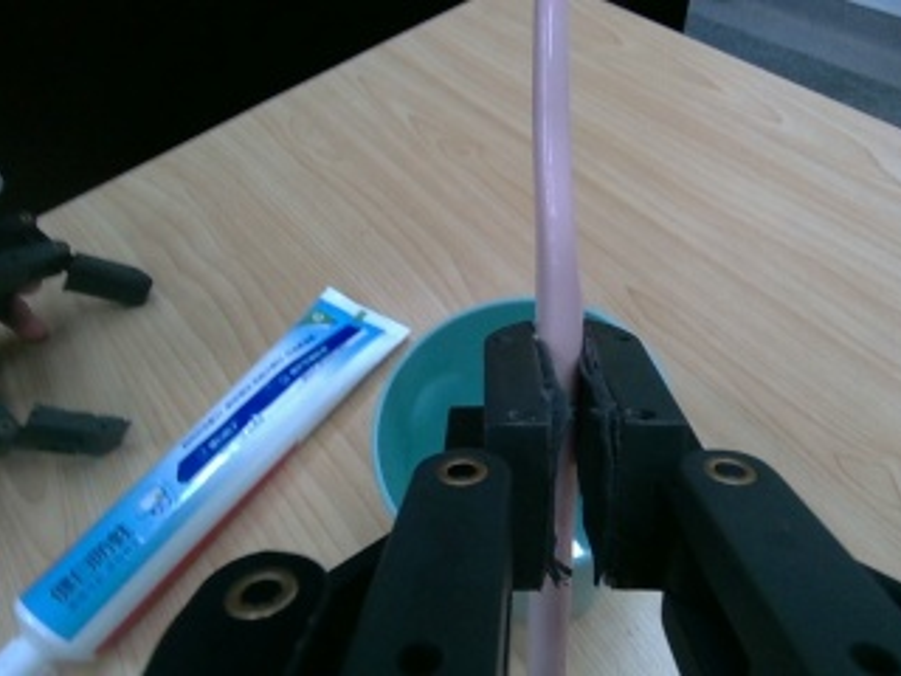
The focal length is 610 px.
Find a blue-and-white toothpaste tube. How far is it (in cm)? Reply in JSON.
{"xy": [94, 584], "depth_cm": 23.0}
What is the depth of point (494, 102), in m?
0.435
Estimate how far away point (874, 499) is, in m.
0.247
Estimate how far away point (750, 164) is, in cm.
36.9
